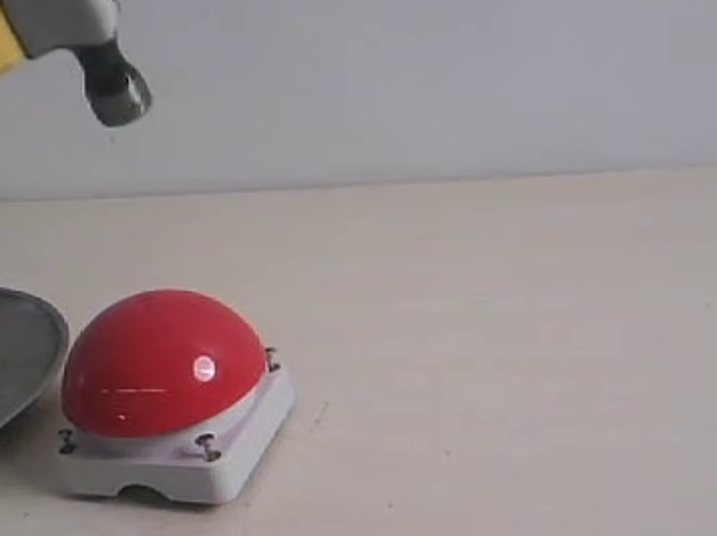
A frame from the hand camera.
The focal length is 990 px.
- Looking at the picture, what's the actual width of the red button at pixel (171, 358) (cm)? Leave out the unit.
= 9
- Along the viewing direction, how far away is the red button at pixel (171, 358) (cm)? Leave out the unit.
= 40
